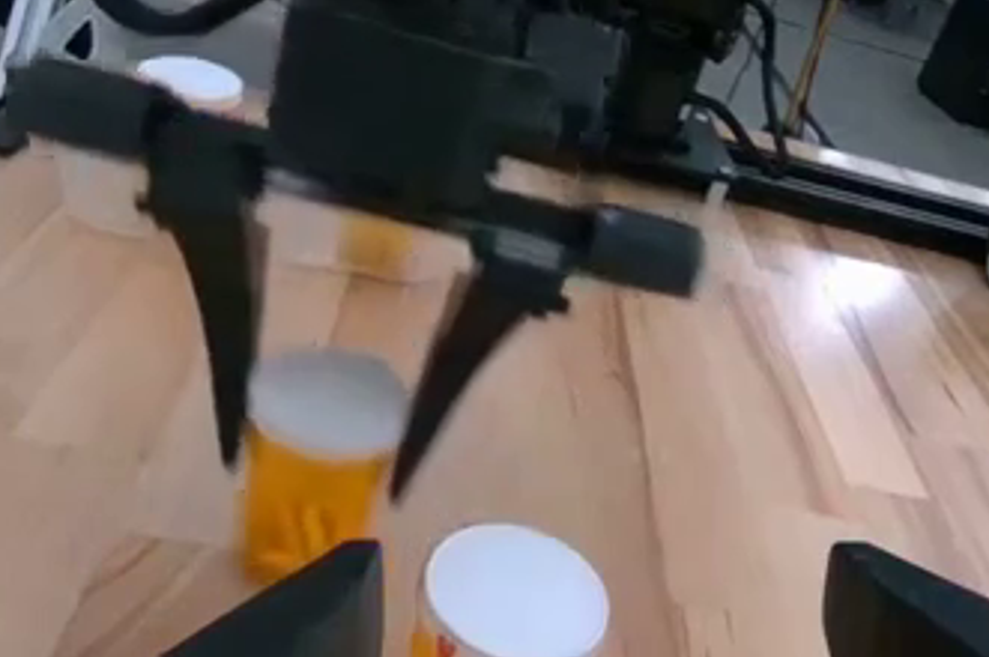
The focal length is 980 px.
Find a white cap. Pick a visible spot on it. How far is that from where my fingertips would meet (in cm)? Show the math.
Where the fingertips would meet: at (621, 580), depth: about 10.9 cm
White cap: at (515, 589), depth: about 23.3 cm
Forward = object depth - fingertip depth = 23.3 - 10.9 = 12.4 cm
Right of the fingertips: about -1.3 cm
Down from the fingertips: about 2.3 cm
Total distance = sqrt(forward^2 + right^2 + down^2) = sqrt(12.4^2 + (-1.3)^2 + 2.3^2) = 12.7 cm
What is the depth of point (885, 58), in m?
5.05
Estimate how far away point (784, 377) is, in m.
0.49
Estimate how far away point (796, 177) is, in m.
0.70
